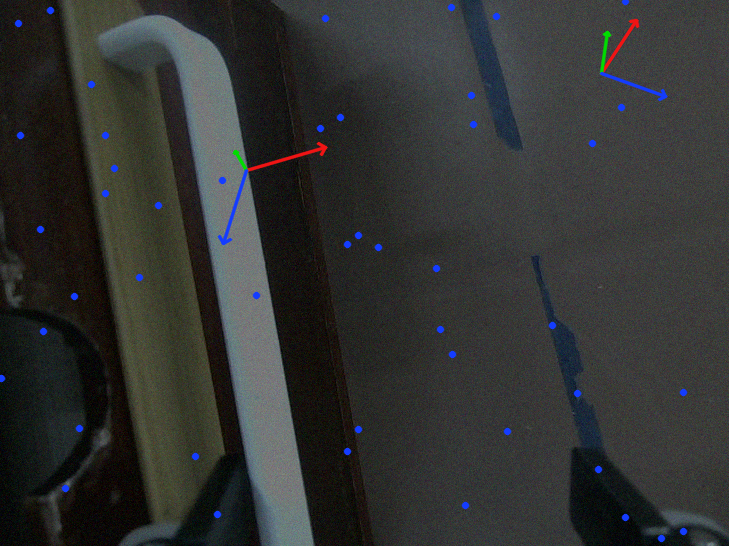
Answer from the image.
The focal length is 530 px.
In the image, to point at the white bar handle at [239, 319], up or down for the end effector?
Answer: Up
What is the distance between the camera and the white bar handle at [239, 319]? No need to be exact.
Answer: 5 inches
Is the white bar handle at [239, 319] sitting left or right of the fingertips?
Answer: Left
